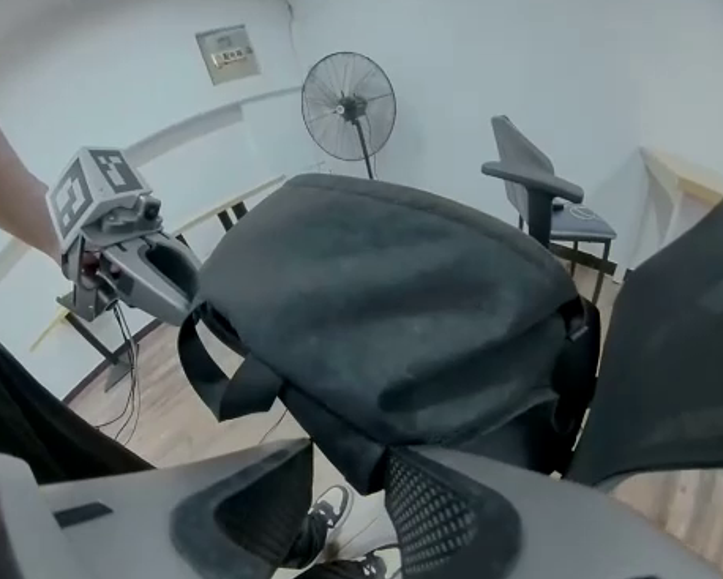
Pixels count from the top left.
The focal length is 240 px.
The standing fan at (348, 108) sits 150.8 centimetres from the camera.
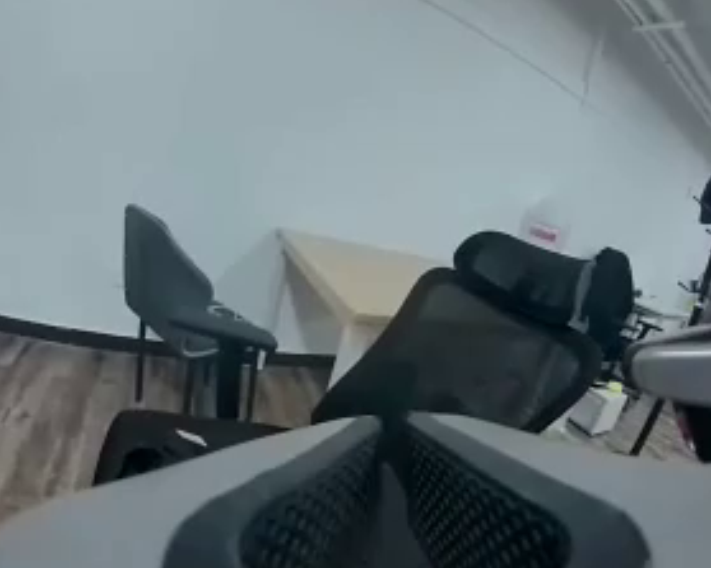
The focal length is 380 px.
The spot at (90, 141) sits 138.7 centimetres from the camera.
